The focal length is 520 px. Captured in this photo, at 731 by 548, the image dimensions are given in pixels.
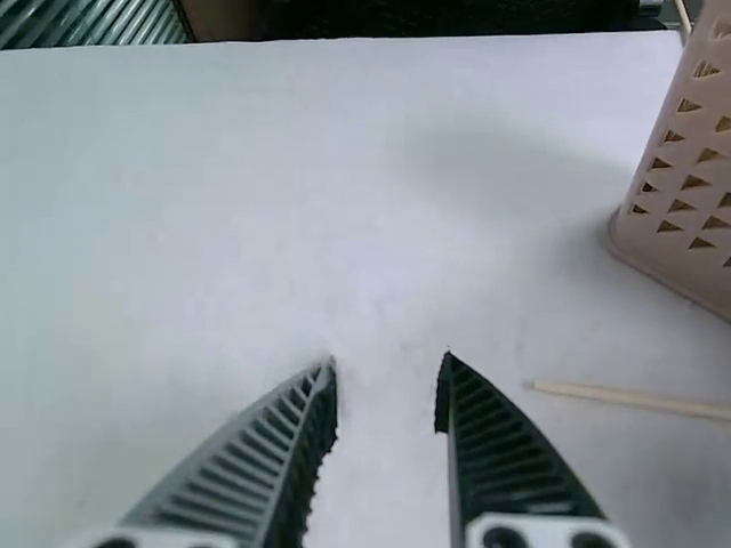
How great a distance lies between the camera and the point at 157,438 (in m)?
0.221

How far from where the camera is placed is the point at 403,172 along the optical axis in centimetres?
29.5

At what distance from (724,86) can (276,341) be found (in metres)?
0.196

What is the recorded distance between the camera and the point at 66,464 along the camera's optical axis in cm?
21.8

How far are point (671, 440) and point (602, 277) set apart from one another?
0.076 m

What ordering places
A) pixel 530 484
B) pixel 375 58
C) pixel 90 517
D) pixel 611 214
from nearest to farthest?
pixel 530 484 → pixel 90 517 → pixel 611 214 → pixel 375 58

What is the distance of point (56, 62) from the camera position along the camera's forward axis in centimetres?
38.7

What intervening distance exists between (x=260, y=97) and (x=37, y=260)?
16.8 centimetres

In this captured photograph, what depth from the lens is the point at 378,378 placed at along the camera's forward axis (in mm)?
227

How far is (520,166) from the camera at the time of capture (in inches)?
11.38

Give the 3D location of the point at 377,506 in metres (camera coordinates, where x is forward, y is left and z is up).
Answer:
(0.198, -0.009, -0.091)

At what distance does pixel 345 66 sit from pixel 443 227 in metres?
0.156

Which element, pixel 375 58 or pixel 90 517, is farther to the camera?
pixel 375 58

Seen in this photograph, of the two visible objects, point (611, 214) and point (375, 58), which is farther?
point (375, 58)

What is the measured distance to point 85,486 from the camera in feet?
0.696

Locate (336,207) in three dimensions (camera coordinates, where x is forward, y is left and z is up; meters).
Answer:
(0.285, 0.010, 0.034)

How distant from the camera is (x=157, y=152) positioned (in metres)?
0.322

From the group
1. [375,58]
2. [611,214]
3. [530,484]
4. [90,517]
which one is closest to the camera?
[530,484]

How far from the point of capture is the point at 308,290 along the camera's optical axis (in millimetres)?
256

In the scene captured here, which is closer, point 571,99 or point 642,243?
point 642,243

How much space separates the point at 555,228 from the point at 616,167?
5.7 cm

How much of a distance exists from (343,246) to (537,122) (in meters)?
0.141

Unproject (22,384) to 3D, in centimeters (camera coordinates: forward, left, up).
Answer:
(23.9, 15.3, -5.3)
